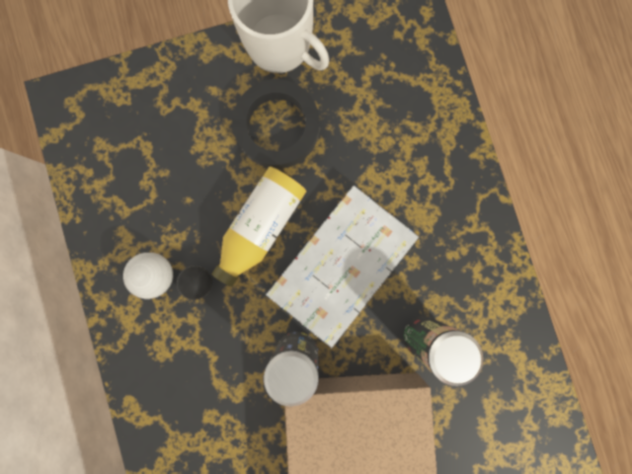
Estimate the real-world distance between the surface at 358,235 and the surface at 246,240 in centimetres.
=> 13.7
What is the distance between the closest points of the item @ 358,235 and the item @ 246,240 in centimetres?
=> 3.1
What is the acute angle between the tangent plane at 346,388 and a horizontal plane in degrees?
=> 88
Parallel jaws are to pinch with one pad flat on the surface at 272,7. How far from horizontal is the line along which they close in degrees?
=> 7
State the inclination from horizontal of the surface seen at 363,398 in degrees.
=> 0
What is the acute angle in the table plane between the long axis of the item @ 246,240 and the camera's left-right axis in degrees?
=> 57
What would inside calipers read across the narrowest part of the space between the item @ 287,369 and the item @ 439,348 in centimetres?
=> 11.1
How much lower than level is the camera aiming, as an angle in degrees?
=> 86
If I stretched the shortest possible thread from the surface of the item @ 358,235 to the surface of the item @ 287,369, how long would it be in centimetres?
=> 0.9
